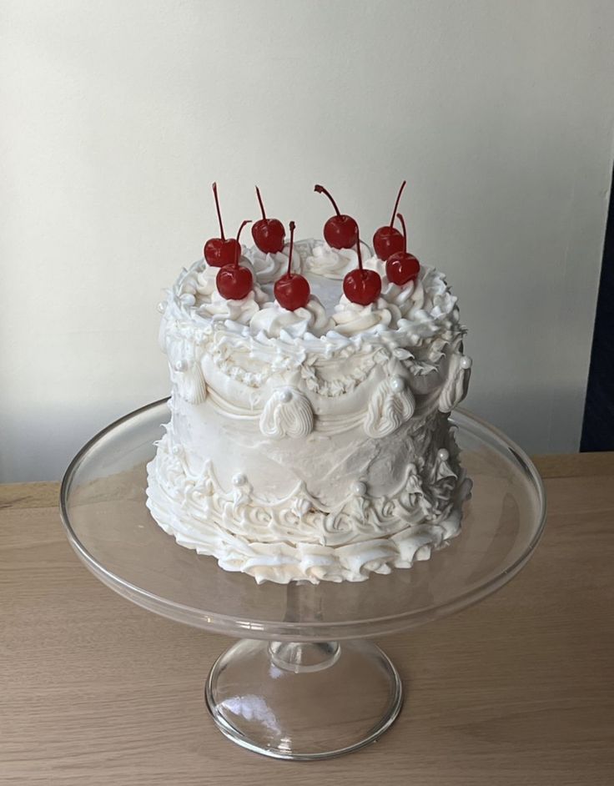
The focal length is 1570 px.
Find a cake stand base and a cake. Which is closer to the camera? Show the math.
Cake stand base: pixel (304, 696), depth ≈ 99.7 cm
Cake: pixel (310, 407), depth ≈ 84.3 cm
Comparison: 84.3 < 99.7
Answer: cake
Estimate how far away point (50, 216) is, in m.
1.18
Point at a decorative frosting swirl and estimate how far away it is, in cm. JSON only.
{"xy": [291, 319], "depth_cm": 86.1}
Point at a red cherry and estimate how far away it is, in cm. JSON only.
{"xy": [292, 284], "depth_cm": 85.8}
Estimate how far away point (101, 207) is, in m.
1.18
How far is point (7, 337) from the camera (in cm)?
123.1
